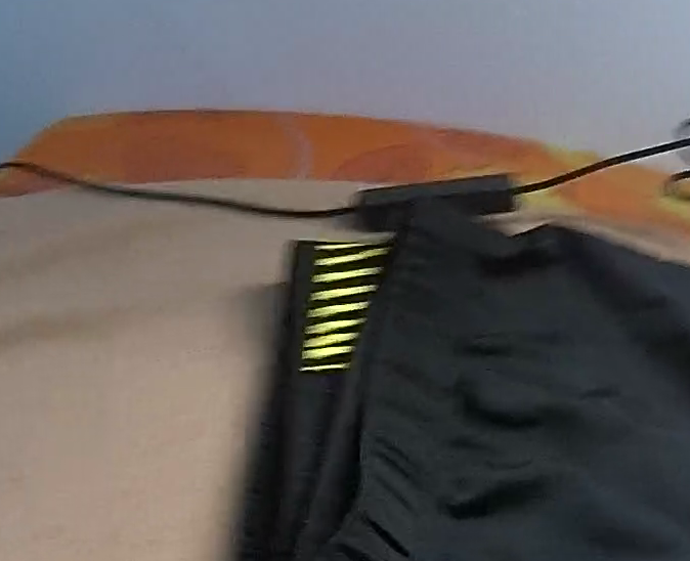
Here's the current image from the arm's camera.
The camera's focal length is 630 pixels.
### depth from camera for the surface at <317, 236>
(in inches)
9.8 inches.

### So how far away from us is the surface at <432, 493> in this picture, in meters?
0.130 meters.

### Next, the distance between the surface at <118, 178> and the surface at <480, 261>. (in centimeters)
19.0 centimeters.

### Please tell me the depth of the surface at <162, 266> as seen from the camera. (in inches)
9.2 inches.

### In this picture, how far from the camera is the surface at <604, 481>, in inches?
4.9 inches.

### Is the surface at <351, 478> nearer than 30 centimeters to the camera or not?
Yes.

